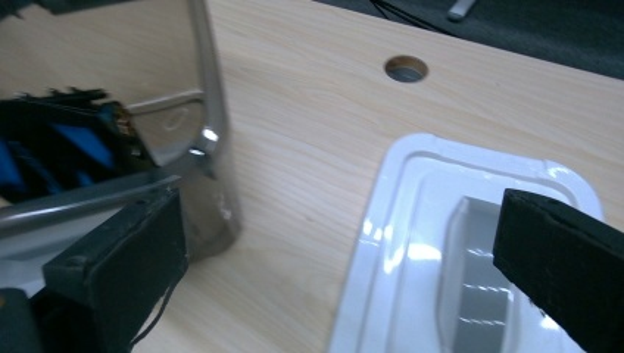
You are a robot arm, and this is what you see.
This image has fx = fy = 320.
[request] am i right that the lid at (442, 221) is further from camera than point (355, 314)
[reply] Yep.
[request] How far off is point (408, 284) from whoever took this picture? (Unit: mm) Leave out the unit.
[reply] 229
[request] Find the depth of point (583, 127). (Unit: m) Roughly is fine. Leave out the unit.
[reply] 0.30
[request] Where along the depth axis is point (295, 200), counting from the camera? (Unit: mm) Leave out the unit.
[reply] 274
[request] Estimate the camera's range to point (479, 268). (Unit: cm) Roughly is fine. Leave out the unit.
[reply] 19
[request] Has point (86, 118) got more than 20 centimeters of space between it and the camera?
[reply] Nope.
